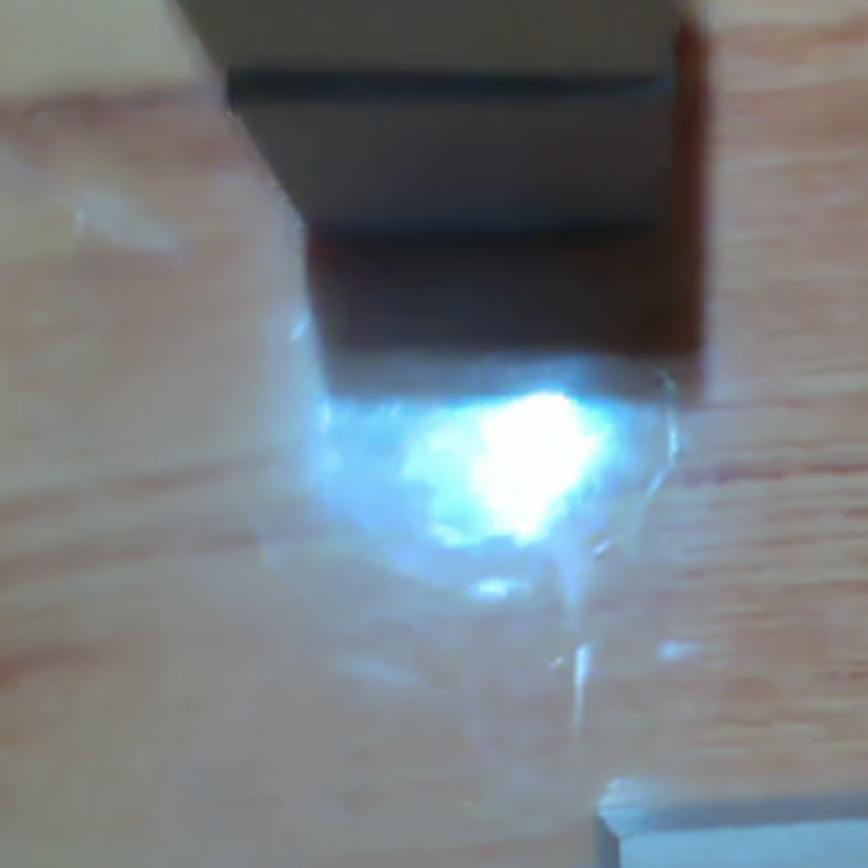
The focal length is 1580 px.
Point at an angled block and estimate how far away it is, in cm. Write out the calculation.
Location: (404, 155)
Edge pixels: (260, 154), (670, 154)
Span in the image = 670 - 260 = 410 px
Physical span ≈ 5.8 cm
Depth = focal length × physical span / span in the image = 1580 × 5.8 / 410 = 22.4 cm
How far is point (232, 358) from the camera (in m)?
0.26
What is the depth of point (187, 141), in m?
0.26
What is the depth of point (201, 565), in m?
0.26
